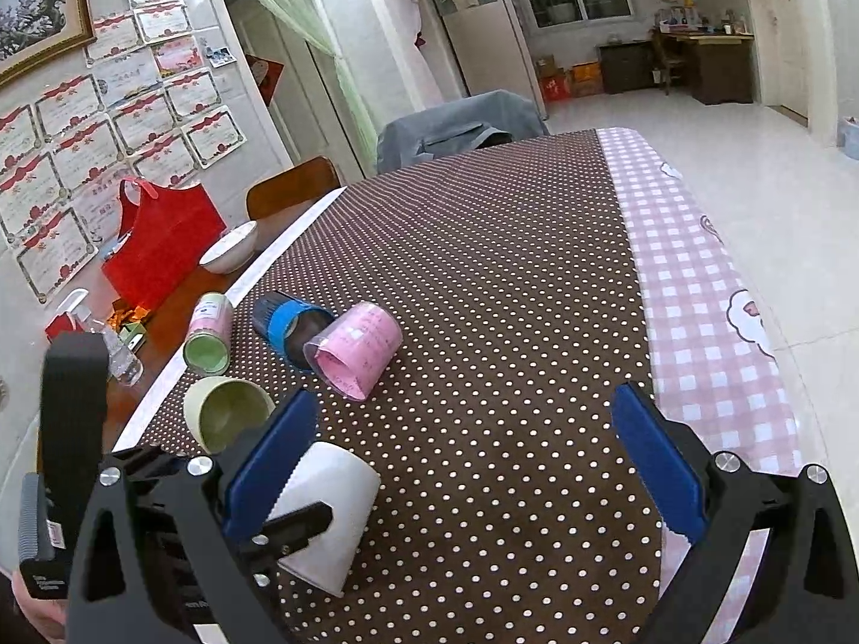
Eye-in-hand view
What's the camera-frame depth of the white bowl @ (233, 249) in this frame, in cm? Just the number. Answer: 66.2
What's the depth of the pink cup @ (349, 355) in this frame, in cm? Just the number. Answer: 27.1
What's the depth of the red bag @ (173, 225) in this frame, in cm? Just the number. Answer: 84.5
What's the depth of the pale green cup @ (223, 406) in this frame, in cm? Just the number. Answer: 27.9
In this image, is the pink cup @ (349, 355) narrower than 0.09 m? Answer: yes
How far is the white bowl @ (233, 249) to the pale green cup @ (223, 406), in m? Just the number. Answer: 0.496
